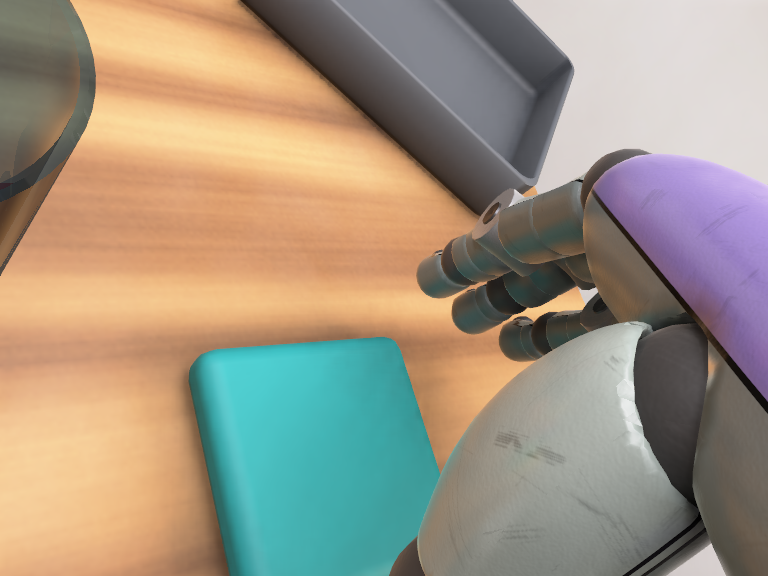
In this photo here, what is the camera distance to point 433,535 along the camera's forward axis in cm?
9.5

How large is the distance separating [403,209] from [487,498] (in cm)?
19.7

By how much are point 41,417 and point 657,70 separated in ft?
1.701

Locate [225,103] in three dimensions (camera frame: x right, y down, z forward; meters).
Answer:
(-0.056, -0.065, 0.243)

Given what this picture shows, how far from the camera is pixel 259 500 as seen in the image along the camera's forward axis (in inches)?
6.65

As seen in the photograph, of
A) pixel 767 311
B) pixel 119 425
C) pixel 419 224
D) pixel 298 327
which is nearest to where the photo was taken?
pixel 767 311

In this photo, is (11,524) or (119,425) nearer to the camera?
(11,524)

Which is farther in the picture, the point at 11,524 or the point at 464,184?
the point at 464,184

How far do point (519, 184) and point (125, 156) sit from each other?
0.497 feet

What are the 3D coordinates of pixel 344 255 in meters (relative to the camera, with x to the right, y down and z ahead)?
(-0.014, -0.011, 0.244)

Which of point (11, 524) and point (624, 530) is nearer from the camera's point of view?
point (624, 530)

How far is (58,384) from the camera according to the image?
0.168 meters

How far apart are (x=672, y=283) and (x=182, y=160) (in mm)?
172

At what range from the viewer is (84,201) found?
194 mm

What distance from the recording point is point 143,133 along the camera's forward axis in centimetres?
21.6

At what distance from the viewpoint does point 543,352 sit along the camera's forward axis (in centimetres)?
19.9

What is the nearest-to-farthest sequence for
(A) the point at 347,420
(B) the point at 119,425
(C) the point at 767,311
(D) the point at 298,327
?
1. (C) the point at 767,311
2. (B) the point at 119,425
3. (A) the point at 347,420
4. (D) the point at 298,327

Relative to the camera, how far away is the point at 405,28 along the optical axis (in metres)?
0.331

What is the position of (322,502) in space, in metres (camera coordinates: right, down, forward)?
(-0.016, 0.055, 0.179)

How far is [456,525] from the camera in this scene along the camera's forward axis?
0.090 meters

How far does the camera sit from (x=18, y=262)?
176 mm

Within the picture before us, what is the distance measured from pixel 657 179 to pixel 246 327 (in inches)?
5.27

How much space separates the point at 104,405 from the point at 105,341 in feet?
0.057
